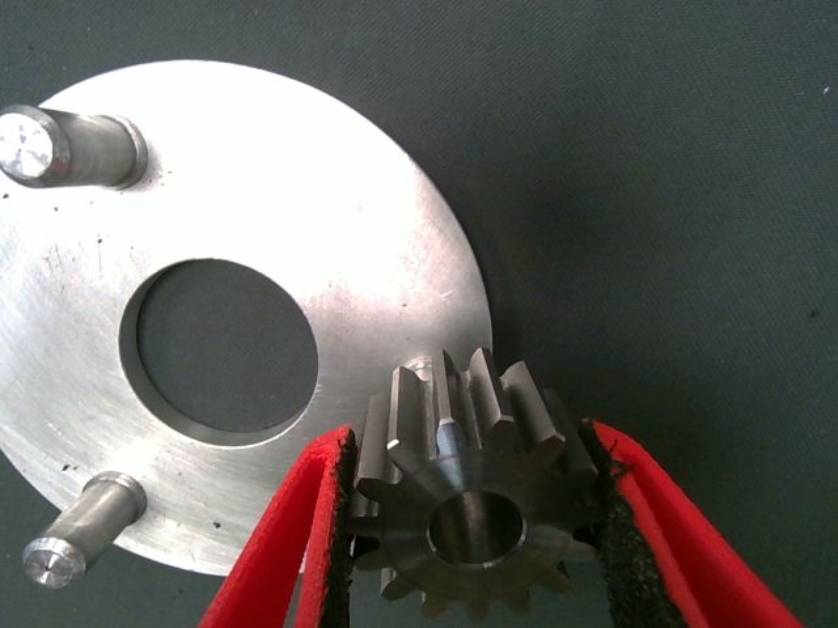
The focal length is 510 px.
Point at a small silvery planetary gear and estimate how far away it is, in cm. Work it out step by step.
Pixel: (475, 476)
Opposite edges: (356, 477), (592, 490)
Apparent span = √((592 − 356)² + (490 − 477)²) = 236 px
Physical span ≈ 3.7 cm
Distance = focal length × physical span ÷ apparent span = 510 × 3.7 ÷ 236 = 8.0 cm
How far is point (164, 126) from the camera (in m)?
0.108
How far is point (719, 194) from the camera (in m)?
0.117
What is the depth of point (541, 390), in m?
0.088
